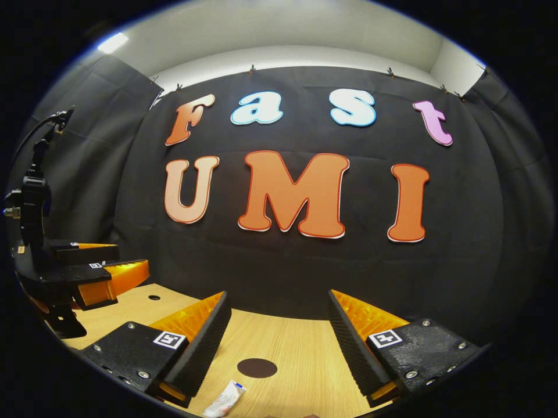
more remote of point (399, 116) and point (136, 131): Point (136, 131)
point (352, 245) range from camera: 53.9 centimeters
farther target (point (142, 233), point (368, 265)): Point (142, 233)
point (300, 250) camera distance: 57.9 centimeters
